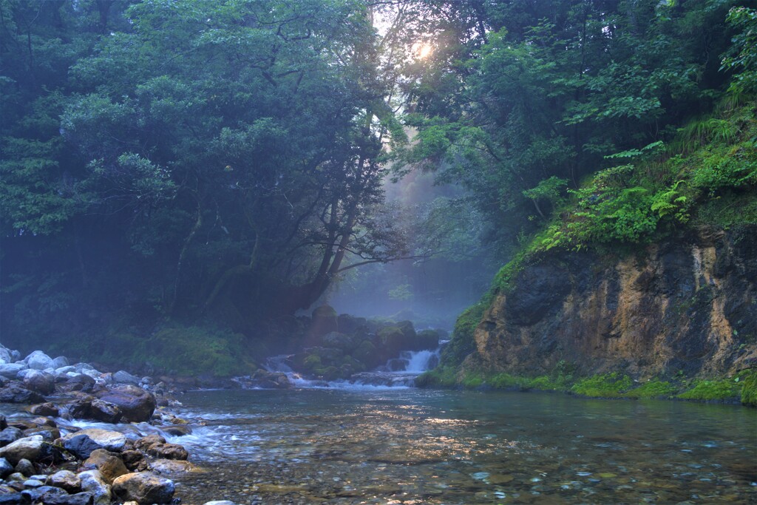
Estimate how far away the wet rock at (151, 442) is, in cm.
729.3
